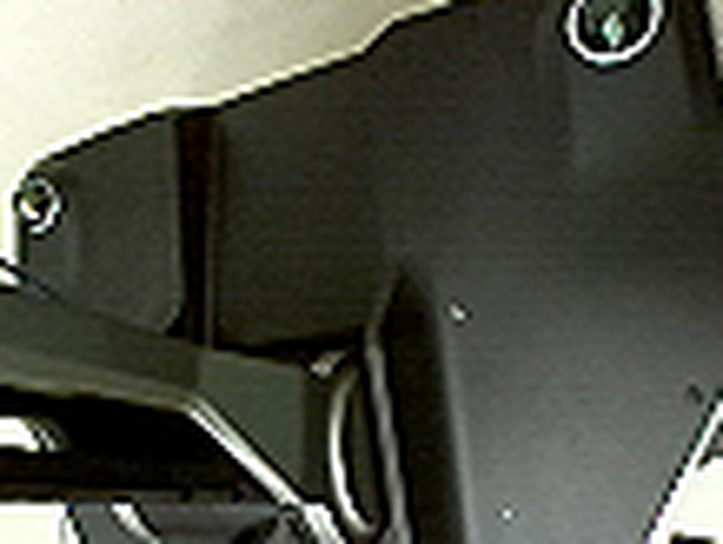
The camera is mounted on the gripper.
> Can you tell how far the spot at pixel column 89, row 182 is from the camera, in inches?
about 23.1 in
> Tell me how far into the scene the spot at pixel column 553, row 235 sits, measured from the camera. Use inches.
about 15.0 in
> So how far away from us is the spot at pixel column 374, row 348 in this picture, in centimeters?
about 37.6 cm
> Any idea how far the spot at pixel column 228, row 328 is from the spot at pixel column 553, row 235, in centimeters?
about 29.2 cm
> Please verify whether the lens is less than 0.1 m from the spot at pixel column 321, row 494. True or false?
false
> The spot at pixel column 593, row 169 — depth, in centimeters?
about 37.4 cm
